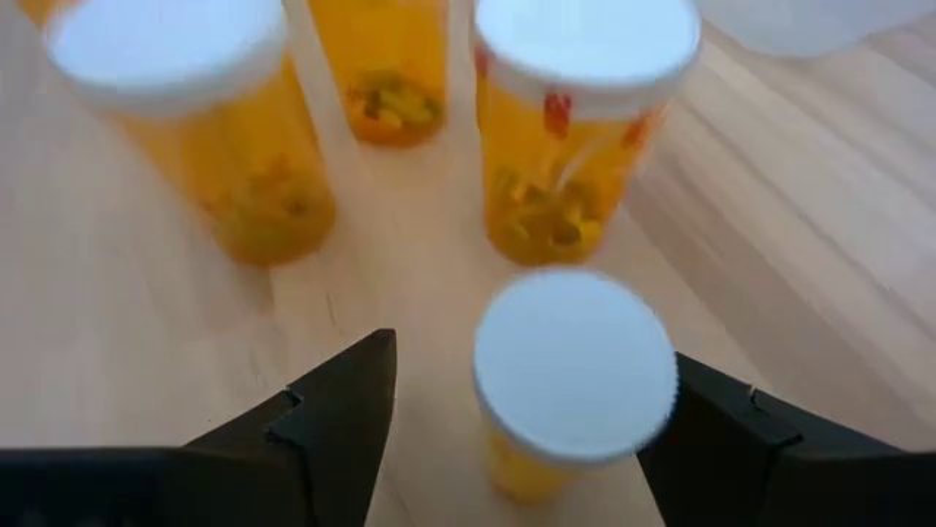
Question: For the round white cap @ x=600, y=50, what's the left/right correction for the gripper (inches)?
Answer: 0.6 right

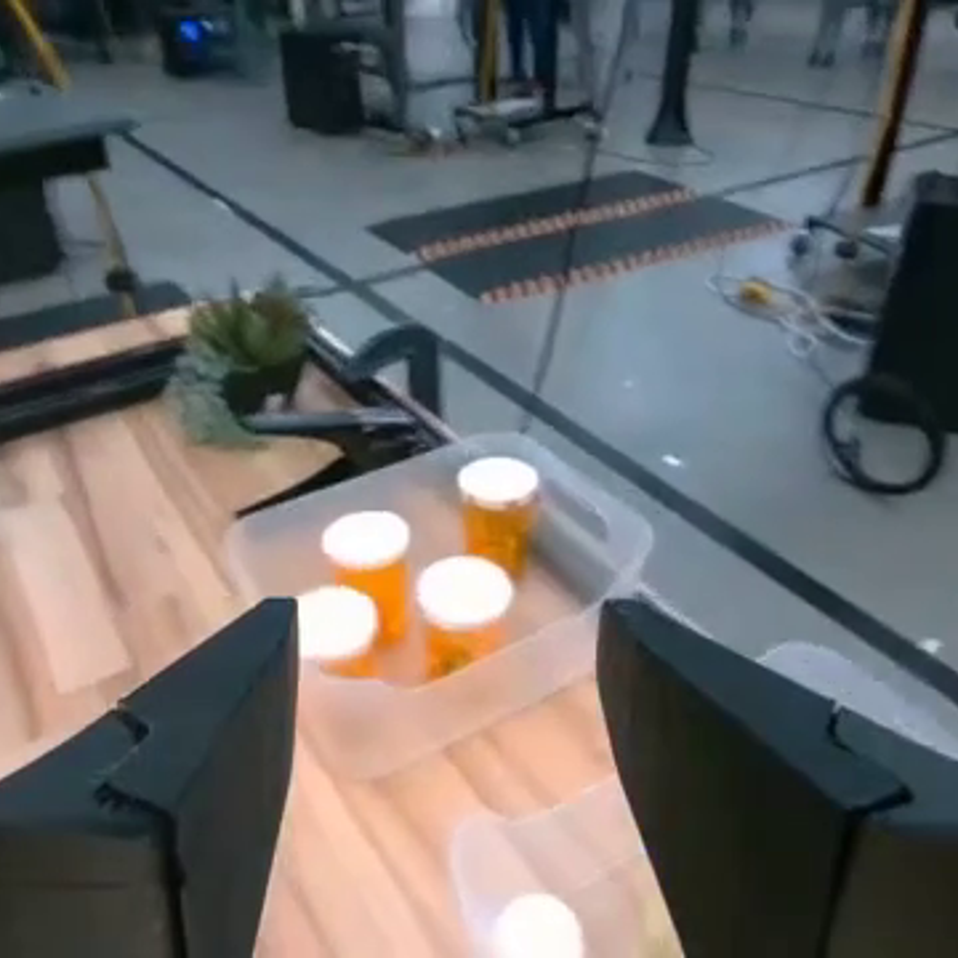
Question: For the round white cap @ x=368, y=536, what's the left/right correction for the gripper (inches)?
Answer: 0.7 left

